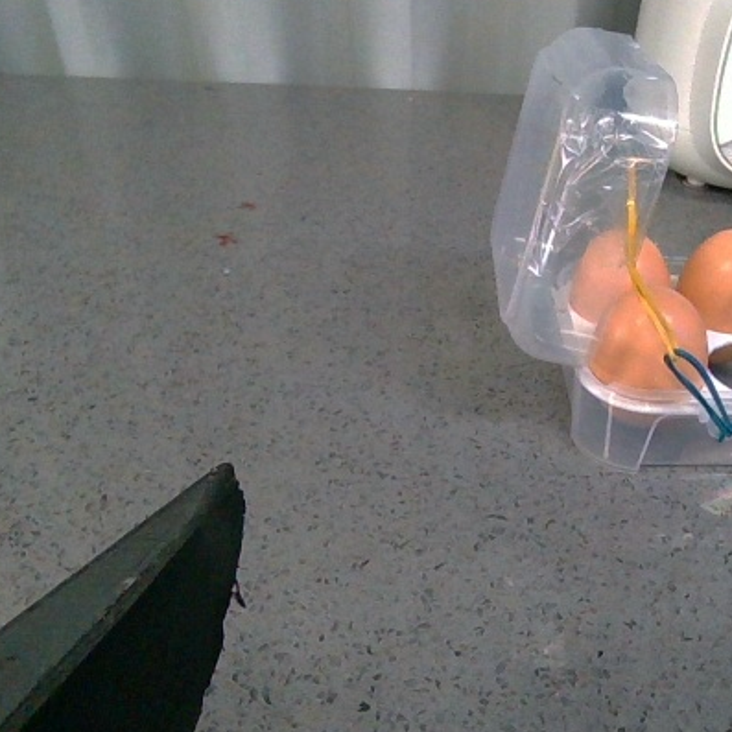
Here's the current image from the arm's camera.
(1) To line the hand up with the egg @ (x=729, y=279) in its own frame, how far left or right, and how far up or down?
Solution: The gripper should go 8.9 cm right and 5.3 cm down.
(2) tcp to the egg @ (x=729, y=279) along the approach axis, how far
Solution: Estimated 18.0 cm.
